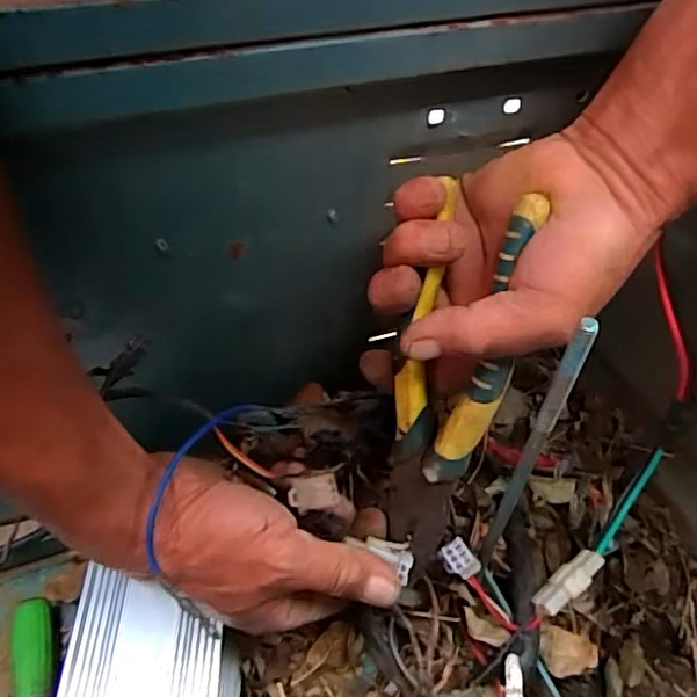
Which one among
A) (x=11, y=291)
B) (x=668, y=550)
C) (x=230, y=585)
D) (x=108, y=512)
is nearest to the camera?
(x=11, y=291)

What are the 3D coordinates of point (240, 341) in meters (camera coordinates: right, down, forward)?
(-0.062, -0.004, 0.385)

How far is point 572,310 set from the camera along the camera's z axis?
26.9 centimetres

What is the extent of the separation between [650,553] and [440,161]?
11.12 inches

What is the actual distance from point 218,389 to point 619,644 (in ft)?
0.941

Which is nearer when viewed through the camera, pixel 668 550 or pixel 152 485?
pixel 152 485

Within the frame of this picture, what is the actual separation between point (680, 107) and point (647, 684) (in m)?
0.318

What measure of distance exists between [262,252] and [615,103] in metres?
0.180

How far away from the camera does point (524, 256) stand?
10.85 inches

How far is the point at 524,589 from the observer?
373mm

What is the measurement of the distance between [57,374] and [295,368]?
0.198 meters

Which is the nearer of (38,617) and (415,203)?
(415,203)

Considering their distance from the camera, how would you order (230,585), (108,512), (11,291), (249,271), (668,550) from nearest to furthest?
(11,291) < (108,512) < (230,585) < (249,271) < (668,550)

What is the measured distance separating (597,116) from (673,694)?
32.1 centimetres

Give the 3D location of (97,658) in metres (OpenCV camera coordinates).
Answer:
(-0.131, 0.161, 0.349)

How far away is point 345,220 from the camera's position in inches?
14.19

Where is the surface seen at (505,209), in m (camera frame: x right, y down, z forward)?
(0.070, -0.062, 0.302)

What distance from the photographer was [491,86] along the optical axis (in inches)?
13.25

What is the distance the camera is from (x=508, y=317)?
0.273m

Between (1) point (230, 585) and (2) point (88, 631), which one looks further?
(2) point (88, 631)

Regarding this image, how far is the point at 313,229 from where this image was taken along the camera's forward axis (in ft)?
1.170

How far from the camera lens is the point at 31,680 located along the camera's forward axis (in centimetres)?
36.7

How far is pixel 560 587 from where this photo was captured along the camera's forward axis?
0.355m
